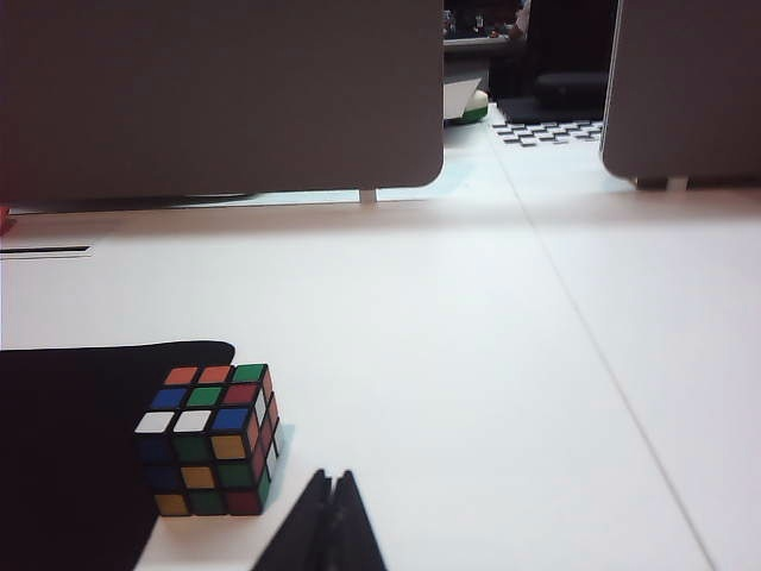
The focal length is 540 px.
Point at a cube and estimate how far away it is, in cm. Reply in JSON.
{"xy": [209, 443], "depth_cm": 26.8}
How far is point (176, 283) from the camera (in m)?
0.549
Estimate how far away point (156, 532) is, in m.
0.285
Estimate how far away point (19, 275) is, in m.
0.584
